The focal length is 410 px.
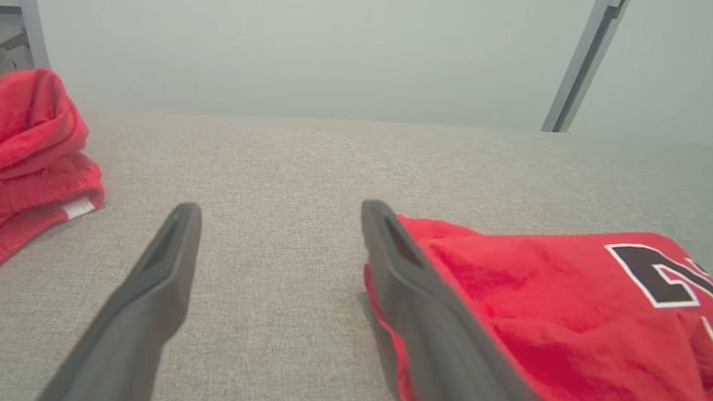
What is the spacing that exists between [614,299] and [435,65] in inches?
24.58

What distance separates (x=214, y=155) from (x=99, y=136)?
0.118m

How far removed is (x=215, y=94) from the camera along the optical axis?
721 mm

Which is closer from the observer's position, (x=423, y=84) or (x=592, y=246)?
(x=592, y=246)

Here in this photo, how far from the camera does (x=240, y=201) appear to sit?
288 millimetres

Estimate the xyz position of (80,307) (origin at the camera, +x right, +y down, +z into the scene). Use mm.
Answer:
(-145, 58, 194)

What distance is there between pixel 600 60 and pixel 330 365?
34.00 inches

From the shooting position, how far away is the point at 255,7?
649 mm

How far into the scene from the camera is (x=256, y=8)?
651 mm

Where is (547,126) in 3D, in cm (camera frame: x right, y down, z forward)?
(38.8, -15.3, 89.7)

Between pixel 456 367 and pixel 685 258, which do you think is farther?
pixel 685 258

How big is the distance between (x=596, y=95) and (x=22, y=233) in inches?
38.35

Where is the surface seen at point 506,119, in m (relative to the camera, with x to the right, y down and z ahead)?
(0.297, -0.163, 0.861)

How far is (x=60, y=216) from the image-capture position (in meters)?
0.236

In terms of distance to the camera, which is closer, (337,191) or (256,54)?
(337,191)

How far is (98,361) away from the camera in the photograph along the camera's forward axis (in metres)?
0.057

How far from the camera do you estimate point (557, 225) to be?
0.332m

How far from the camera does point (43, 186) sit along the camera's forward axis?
0.712ft

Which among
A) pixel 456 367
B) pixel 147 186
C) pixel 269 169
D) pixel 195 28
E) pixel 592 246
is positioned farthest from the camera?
pixel 195 28

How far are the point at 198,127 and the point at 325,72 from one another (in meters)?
0.400

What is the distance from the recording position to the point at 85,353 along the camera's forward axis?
0.058m

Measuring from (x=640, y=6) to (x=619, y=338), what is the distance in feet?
2.735

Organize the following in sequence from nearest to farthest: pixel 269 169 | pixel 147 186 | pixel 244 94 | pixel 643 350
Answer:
1. pixel 643 350
2. pixel 147 186
3. pixel 269 169
4. pixel 244 94
